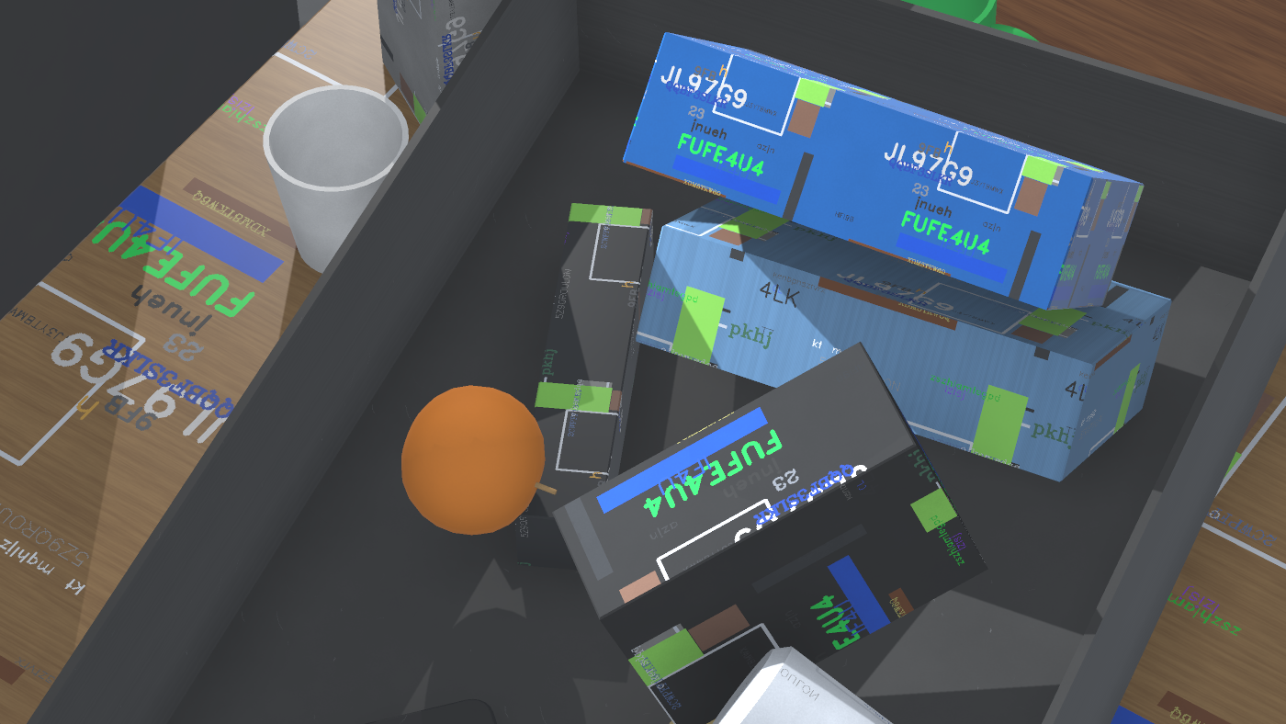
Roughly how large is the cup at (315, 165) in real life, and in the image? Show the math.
Real size ≈ 7.5 cm
Endpoints: (285, 212), (366, 88)
Apparent size = √((366 − 285)² + (212 − 88)²) = 148 px
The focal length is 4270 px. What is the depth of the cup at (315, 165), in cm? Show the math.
Distance from the camera = focal length × real size / apparent size = 4270 × 7.5 / 148 = 216.4 cm
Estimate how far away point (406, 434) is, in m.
2.07
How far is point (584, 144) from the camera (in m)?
2.19
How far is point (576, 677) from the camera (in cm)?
197.3
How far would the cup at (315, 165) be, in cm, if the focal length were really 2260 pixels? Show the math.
Distance from the camera = focal length × real size / apparent size = 2260 × 7.5 / 148 = 114.5 cm
